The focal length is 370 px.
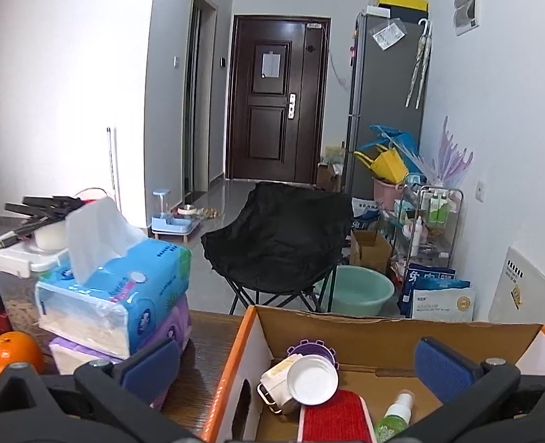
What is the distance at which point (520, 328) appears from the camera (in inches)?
12.69

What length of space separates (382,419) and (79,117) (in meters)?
2.816

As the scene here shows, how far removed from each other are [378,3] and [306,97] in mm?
1843

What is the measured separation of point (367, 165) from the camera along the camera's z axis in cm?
261.4

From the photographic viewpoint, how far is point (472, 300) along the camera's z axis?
4.740ft

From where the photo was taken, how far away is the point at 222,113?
169.26 inches

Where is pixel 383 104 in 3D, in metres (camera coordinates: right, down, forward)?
(0.835, -0.905, 2.655)

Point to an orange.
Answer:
(15, 355)

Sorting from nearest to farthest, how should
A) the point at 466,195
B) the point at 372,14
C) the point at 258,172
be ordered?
the point at 466,195 < the point at 372,14 < the point at 258,172

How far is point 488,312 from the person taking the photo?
1.321 metres

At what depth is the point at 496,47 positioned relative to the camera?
137.3cm

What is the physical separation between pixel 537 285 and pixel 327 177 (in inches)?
129.24

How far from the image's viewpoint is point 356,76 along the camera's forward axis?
2626 millimetres

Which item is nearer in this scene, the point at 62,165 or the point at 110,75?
the point at 110,75

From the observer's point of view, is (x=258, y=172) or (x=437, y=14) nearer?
(x=437, y=14)

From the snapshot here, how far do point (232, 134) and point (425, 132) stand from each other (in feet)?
8.732

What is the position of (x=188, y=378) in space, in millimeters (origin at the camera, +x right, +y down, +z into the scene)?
(-87, 156, 345)

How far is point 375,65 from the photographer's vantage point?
257.1 cm
